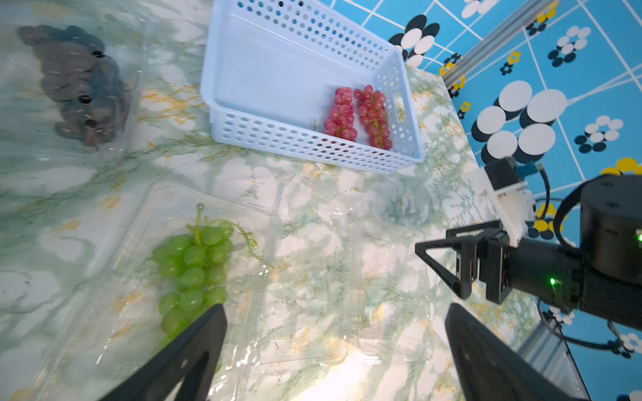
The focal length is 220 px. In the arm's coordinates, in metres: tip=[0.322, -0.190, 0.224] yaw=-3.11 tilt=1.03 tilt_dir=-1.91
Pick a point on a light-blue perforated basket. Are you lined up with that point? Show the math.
Light-blue perforated basket: pixel (295, 139)
Where the gripper would land if lowered straight down: (237, 310)
Error right in the picture ≈ 0.029 m
Error up in the picture ≈ 0.192 m
Picture right, in the arm's axes = (cos(yaw), sin(yaw)) = (cos(-3.11), sin(-3.11)) = (-1.000, -0.032)
Picture up, in the arm's axes = (-sin(yaw), cos(yaw)) = (0.032, -1.000)
Move = error right * picture right + error up * picture up = 0.029 * (-1.000, -0.032) + 0.192 * (0.032, -1.000) = (-0.023, -0.193) m
Target = tip + move = (0.322, -0.190) + (-0.023, -0.193) = (0.299, -0.383) m
Distance to move = sqrt((-0.023)^2 + (-0.193)^2) = 0.194 m
Lined up (within 0.02 m)? 0.194 >= 0.02, so no
